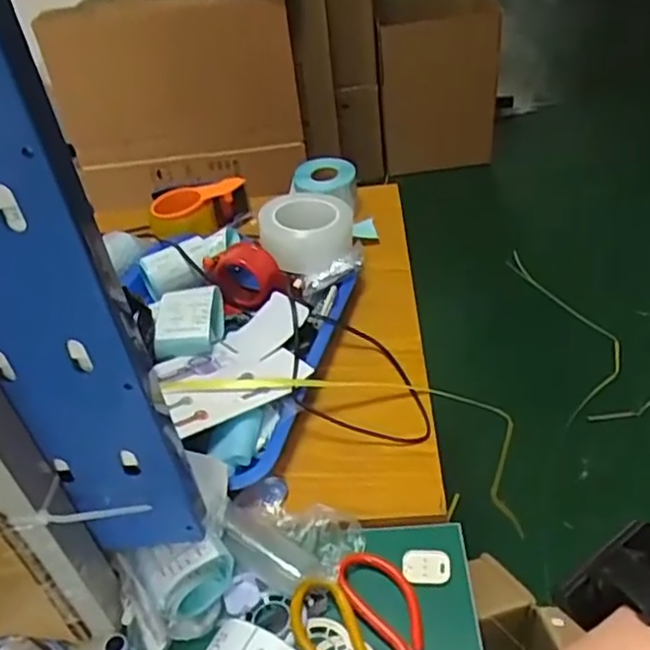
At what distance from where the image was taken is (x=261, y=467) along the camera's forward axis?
660mm

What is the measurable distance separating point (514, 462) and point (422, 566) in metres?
1.10

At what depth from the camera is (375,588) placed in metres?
0.58

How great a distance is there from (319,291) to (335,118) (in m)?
1.49

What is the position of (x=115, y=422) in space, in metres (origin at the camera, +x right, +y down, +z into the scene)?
(-0.145, 0.068, 0.472)

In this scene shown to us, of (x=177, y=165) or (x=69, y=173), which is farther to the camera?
(x=177, y=165)

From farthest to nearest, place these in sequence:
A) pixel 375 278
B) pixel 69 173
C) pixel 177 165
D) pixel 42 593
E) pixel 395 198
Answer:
pixel 177 165
pixel 395 198
pixel 375 278
pixel 42 593
pixel 69 173

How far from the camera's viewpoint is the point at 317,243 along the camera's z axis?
837 millimetres

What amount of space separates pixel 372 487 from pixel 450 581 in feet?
0.37

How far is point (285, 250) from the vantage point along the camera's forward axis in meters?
0.83

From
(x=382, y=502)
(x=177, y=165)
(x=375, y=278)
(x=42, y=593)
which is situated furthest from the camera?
(x=177, y=165)

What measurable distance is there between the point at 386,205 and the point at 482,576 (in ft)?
1.81

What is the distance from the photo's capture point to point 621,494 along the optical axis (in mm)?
1621

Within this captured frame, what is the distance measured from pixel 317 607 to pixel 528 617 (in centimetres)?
42.1

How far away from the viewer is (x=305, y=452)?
68.3 cm

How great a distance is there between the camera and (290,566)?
1.860 ft

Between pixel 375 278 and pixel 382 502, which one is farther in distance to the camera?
pixel 375 278

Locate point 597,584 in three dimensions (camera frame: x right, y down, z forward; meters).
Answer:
(0.155, 0.148, 0.389)

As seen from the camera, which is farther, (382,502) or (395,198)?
(395,198)

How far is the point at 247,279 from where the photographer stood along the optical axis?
87.0 cm

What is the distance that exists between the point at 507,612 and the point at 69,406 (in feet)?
2.15

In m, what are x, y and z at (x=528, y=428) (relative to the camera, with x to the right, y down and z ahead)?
(0.488, 0.249, 1.637)

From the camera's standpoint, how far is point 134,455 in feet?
1.62
